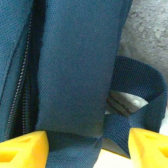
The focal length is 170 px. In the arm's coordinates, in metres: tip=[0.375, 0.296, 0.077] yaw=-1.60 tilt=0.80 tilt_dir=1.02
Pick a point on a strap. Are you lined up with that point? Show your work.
Strap: pixel (76, 56)
Spot straight below the gripper: (87, 137)
Gap right in the image ≈ 0.004 m
Gap up in the image ≈ 0.045 m
Image right, in the arm's axes = (cos(yaw), sin(yaw)) = (cos(-1.60), sin(-1.60)) = (-0.029, -1.000)
Image up, in the arm's axes = (-sin(yaw), cos(yaw)) = (1.000, -0.029)
Move = gap right * image right + gap up * image up = 0.004 * (-0.029, -1.000) + 0.045 * (1.000, -0.029) = (0.045, -0.005) m
Goal = tip + move = (0.375, 0.296) + (0.045, -0.005) = (0.420, 0.291) m
Length of the move = sqrt(0.045^2 + (-0.005)^2) = 0.045 m
Lined up (within 0.02 m)? 0.045 >= 0.02, so no
